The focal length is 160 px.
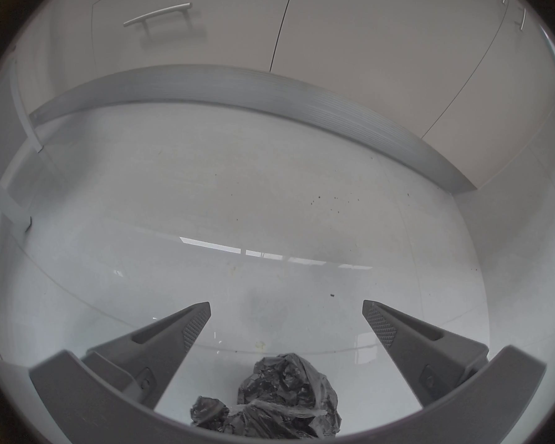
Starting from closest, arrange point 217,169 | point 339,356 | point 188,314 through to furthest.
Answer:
point 188,314
point 339,356
point 217,169

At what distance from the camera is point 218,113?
0.323 metres

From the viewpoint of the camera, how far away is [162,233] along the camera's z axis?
16.9 centimetres

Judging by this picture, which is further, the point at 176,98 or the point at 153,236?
the point at 176,98

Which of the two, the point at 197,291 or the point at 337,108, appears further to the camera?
the point at 337,108

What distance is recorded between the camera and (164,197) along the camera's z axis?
0.191 metres

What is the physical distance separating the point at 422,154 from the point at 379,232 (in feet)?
1.180

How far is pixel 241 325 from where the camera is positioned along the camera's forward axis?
143 millimetres

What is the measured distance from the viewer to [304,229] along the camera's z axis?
0.711ft

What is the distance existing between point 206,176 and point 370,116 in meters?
0.372

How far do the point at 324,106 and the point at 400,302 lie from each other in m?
0.418

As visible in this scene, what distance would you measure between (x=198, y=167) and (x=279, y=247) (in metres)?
0.173

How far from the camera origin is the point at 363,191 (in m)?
0.293

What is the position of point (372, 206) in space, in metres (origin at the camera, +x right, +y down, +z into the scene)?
(0.181, -0.029, 0.278)

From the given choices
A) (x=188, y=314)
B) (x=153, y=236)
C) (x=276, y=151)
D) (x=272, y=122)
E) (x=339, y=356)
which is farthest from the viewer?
(x=272, y=122)

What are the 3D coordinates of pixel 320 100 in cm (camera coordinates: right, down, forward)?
(9.3, -27.0, 29.9)

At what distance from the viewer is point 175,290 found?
14.4 centimetres

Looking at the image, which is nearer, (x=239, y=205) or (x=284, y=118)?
(x=239, y=205)

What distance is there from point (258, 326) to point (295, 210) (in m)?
0.156

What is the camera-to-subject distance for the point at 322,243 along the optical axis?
0.696 feet

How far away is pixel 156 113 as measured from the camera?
0.287m

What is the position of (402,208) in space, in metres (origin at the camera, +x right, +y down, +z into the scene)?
(0.284, -0.032, 0.306)

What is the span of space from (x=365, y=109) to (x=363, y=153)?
121 millimetres
